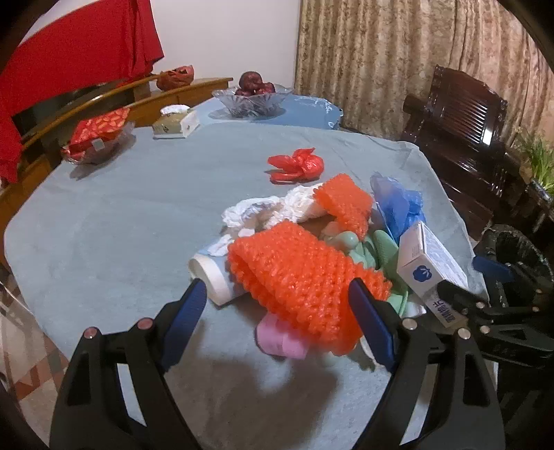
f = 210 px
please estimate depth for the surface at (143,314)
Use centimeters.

Somewhere near 17.3 cm.

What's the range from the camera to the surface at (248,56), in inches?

I'd say 61.9 in.

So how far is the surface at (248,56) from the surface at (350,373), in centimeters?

I'd say 231.8 cm.

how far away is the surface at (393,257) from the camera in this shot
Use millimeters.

It's 185 mm away.

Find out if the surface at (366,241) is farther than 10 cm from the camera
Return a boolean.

True

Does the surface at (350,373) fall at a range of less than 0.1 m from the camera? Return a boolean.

False

